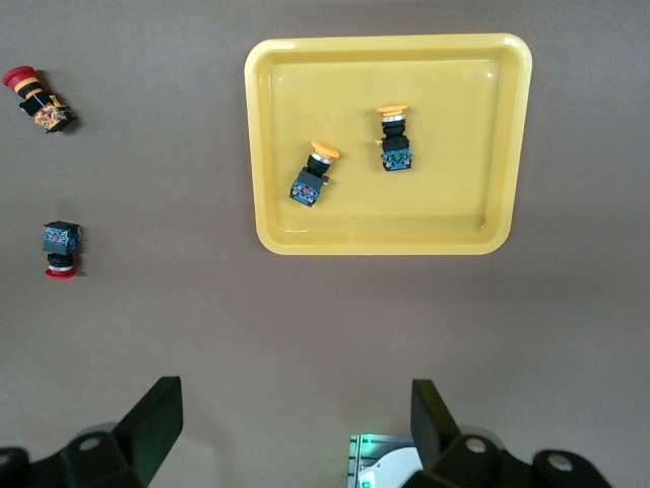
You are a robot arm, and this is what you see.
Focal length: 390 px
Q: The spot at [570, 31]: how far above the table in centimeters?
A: 0.0
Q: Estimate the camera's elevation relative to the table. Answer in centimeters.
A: 52.5
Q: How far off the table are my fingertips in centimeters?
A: 39.1
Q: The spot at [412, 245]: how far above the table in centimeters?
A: 2.3
